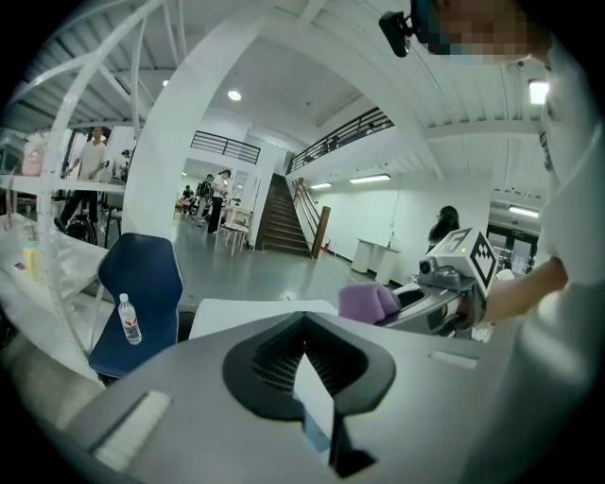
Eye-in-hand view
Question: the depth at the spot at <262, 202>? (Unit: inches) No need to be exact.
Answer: 107 in.

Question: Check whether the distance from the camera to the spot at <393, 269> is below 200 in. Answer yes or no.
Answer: Yes.

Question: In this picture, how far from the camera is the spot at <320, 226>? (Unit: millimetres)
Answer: 3227 mm.

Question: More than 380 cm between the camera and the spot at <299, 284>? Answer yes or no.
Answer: No.

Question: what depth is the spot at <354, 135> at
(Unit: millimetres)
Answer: 2726 mm.

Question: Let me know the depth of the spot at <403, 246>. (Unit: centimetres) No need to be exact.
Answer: 263 cm.

